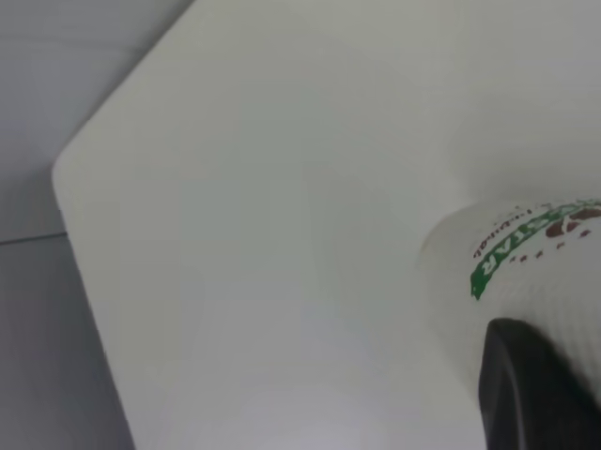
Looking at this photo, is point x=162, y=145 farther from the camera than point x=296, y=270? Answer yes or no.
=> yes
Based on this photo, what's the distance between point x=336, y=303 and point x=383, y=198? Tell me briefly.
=> Somewhere around 0.083 m.
In this picture, how far from the camera is point x=361, y=301? Tell me briefly.
=> 0.372 m from the camera.
I'm checking: point x=134, y=427 further than 0.4 m from the camera? Answer yes or no.
=> yes
Less than 0.2 m from the camera: is that where point x=331, y=147 is? Answer yes or no.
=> no
